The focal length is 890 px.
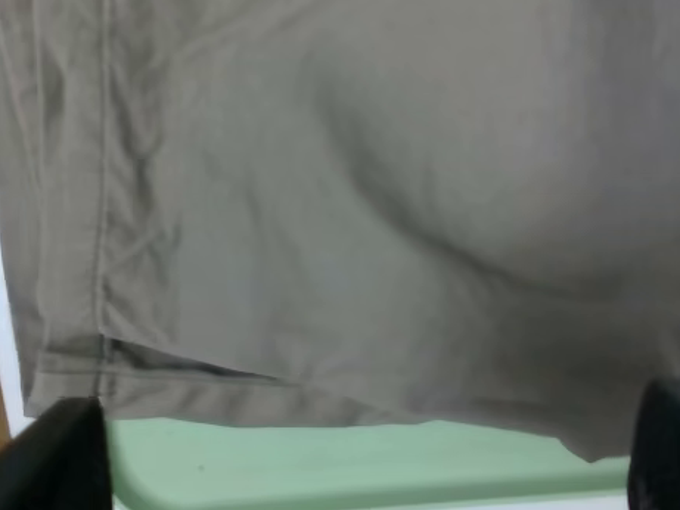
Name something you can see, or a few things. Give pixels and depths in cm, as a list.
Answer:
- tray [340,470]: 38.5 cm

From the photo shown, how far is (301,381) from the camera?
0.312 m

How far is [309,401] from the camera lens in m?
0.314

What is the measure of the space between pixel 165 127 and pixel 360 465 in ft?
0.541

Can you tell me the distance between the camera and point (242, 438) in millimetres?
387

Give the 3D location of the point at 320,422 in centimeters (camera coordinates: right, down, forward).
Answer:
(-0.7, 5.9, 31.8)

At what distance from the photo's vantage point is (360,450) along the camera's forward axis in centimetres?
38.2

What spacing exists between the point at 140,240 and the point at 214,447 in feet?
0.373

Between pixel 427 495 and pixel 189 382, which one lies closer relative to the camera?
pixel 189 382

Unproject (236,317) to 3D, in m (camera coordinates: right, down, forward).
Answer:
(-0.037, 0.022, 0.317)

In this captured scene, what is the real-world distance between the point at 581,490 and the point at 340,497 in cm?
10.0

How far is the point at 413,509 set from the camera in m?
0.386

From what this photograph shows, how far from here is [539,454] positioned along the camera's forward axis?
0.373 metres

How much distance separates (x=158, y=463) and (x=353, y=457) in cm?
8.5

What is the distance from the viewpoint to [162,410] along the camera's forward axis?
328 mm

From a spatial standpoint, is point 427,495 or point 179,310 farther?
point 427,495

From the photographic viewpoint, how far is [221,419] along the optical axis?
32.2 cm
